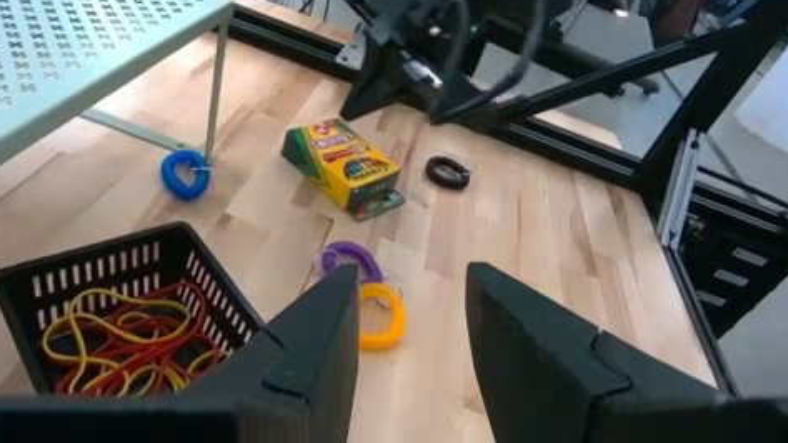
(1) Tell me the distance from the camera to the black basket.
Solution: Its depth is about 34.0 cm.
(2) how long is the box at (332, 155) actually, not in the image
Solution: I'd put the box at (332, 155) at 12.0 cm.
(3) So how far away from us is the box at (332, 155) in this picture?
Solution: Depth: 50.6 cm.
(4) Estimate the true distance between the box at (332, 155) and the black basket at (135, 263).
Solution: ~21.6 cm
